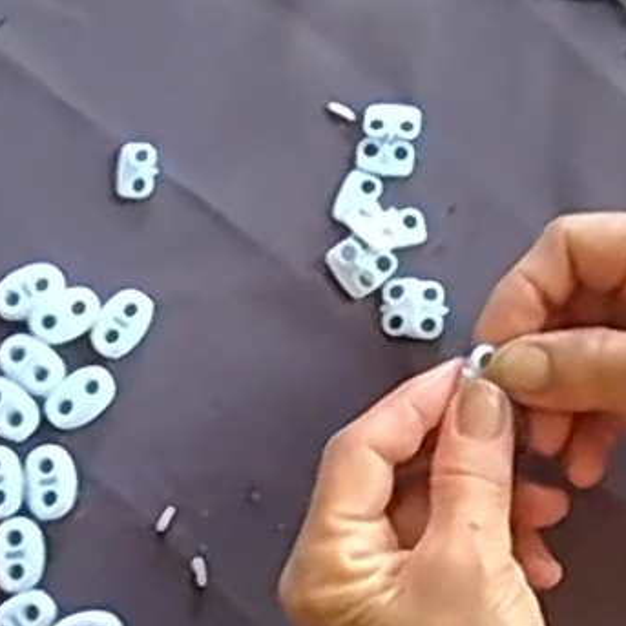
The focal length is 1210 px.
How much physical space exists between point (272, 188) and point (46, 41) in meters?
0.095

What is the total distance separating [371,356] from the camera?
385 millimetres

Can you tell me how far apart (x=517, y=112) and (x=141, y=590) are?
0.195 metres

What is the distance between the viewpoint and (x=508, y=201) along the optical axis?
39.3 centimetres

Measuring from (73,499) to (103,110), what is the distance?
0.130 metres

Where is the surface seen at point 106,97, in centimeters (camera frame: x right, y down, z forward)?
(-6.9, -7.3, 41.7)

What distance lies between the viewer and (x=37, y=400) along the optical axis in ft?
1.286

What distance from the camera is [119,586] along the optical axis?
0.379m

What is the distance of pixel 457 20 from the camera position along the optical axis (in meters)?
0.410

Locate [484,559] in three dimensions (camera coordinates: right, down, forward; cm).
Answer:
(4.3, 6.1, 30.0)

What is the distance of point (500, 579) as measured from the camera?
11.82 inches

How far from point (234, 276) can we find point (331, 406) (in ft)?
0.175

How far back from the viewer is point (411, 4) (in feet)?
1.354

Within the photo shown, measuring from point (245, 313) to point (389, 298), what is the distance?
47 millimetres

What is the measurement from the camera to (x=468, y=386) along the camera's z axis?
329mm

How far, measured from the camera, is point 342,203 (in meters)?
0.399

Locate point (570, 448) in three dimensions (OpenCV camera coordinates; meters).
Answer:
(0.073, 0.038, 0.337)

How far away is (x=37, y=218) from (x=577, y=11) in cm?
19.4
